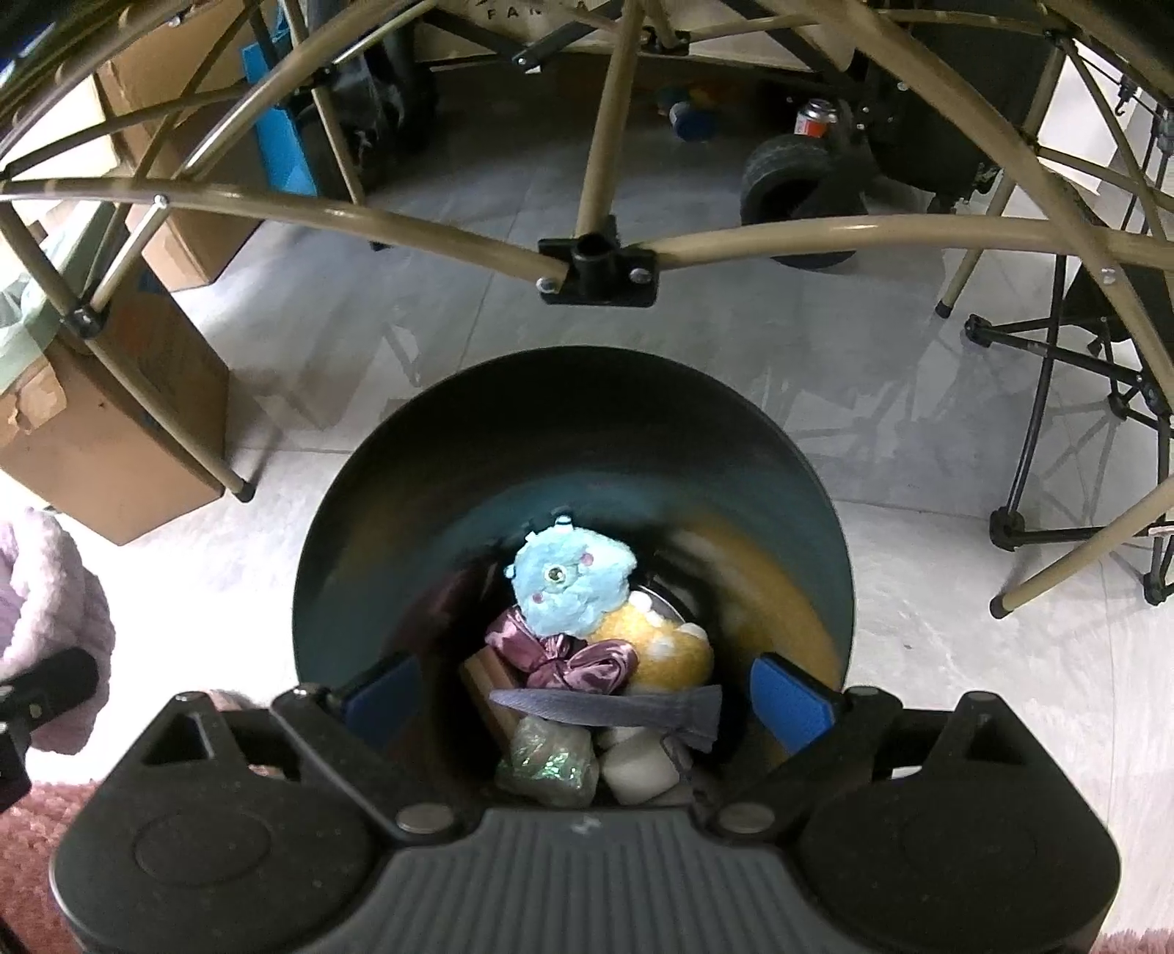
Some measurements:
Width across the light blue plush at x=569, y=574, please. In mm, please. Reply in plain English.
Answer: 86 mm, roughly.
Which is nearest the camera out of the light blue plush at x=569, y=574 and the grey cloth at x=690, y=713? Reply in plain English.
Answer: The grey cloth, it seems.
which one is more distant the black round bin at x=658, y=459 or the yellow plush at x=674, y=654
Reply in plain English.
Answer: I'd go with the yellow plush.
